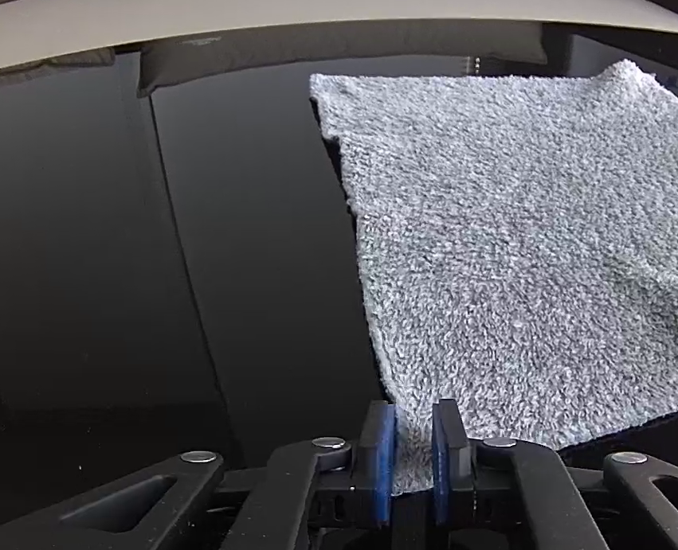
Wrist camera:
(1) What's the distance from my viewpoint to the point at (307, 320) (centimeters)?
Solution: Looks like 21.6 centimeters.
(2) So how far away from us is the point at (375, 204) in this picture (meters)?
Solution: I'd estimate 0.259 meters.
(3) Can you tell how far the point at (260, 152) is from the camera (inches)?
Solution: That's 12.3 inches.
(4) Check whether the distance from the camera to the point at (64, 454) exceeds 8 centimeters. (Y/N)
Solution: Y
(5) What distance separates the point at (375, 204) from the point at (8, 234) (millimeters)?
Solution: Close to 191 millimeters.
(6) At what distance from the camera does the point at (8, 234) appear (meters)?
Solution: The point at (8, 234) sits about 0.275 meters away.
